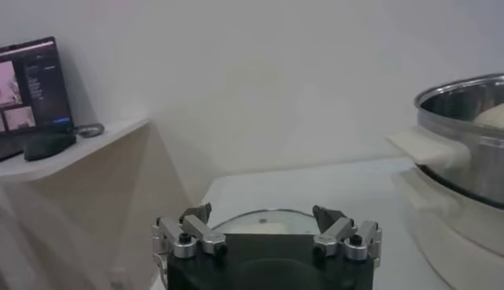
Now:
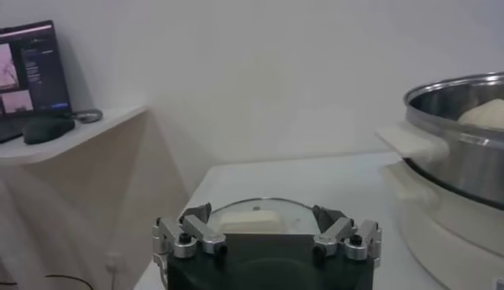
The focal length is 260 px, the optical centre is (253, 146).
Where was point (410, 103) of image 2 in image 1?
[422, 106]
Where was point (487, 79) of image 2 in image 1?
[502, 78]
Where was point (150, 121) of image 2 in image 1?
[152, 133]
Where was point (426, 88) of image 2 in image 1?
[438, 90]
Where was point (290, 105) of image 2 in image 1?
[294, 112]
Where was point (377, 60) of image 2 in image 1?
[381, 64]
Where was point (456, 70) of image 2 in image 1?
[464, 71]
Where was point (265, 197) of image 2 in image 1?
[272, 208]
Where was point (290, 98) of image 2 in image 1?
[293, 105]
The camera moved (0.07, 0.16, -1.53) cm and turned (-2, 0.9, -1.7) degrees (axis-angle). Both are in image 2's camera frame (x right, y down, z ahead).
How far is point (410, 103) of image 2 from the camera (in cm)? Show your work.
In image 1: (422, 106)
Lens distortion: small
Without the rotation = (422, 106) rotated by (2, -0.9, 1.7) degrees = (418, 102)
Parallax in x = 418 - 410 = 8 px, too small to triangulate
Depth by eye ≈ 35.2 cm
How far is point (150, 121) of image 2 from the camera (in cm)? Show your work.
In image 1: (152, 133)
Lens distortion: small
Without the rotation = (152, 133) rotated by (2, -0.9, 1.7) degrees = (148, 121)
Parallax in x = 148 - 150 = -2 px, too small to triangulate
Depth by eye ≈ 76.6 cm
